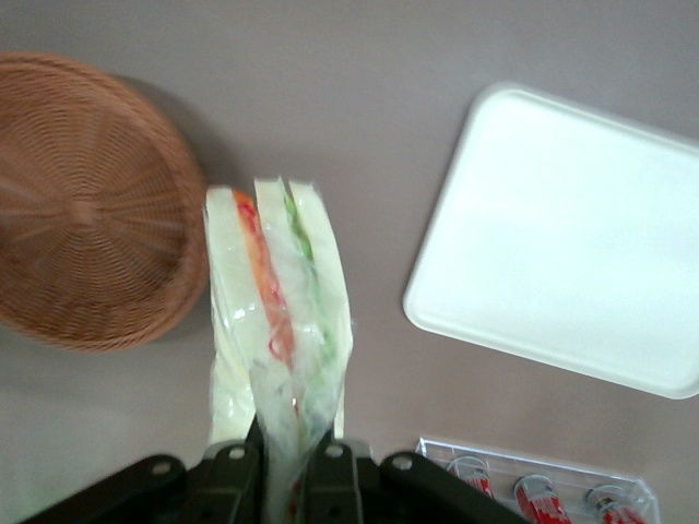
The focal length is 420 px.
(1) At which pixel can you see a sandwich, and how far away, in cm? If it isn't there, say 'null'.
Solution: (277, 317), 14.2 cm
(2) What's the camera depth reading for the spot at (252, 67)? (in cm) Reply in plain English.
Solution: Approximately 41.3 cm.
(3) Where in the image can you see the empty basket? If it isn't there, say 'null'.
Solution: (87, 206)
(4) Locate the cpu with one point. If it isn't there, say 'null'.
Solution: null
